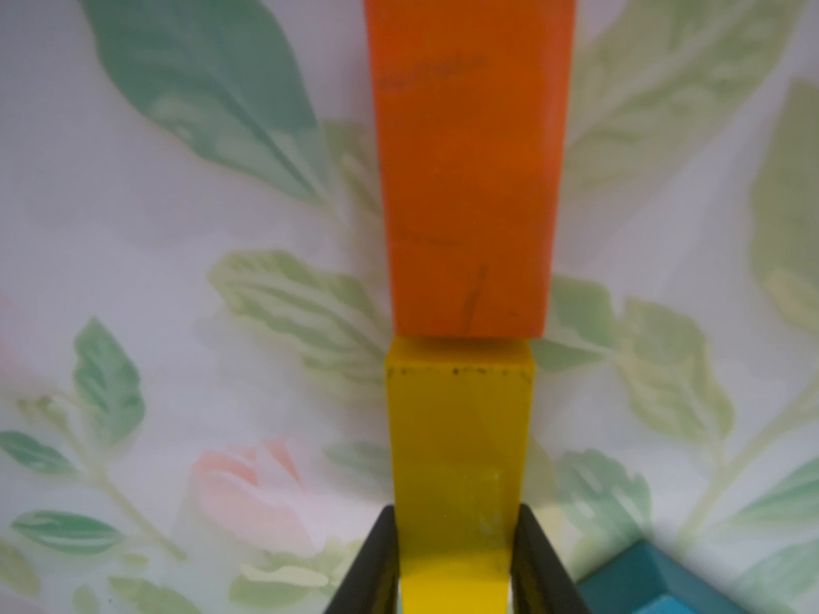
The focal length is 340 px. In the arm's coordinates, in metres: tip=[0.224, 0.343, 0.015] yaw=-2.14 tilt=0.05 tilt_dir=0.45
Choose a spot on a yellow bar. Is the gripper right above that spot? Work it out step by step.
Yellow bar: pixel (458, 467)
Where the gripper would land: (458, 510)
Offset right in the picture: about 0.000 m
Offset up in the picture: about 0.026 m
Picture right, in the arm's axes = (cos(yaw), sin(yaw)) = (cos(-2.14), sin(-2.14)) = (-0.539, -0.842)
Picture up, in the arm's axes = (-sin(yaw), cos(yaw)) = (0.842, -0.539)
Move = offset right * picture right + offset up * picture up = 0.000 * (-0.539, -0.842) + 0.026 * (0.842, -0.539) = (0.022, -0.014) m
New position = tip + move = (0.224, 0.343) + (0.022, -0.014) = (0.246, 0.329) m
Length of the move = sqrt(0.022^2 + (-0.014)^2) = 0.026 m
Lined up (within 0.02 m)? 0.026 >= 0.02, so no
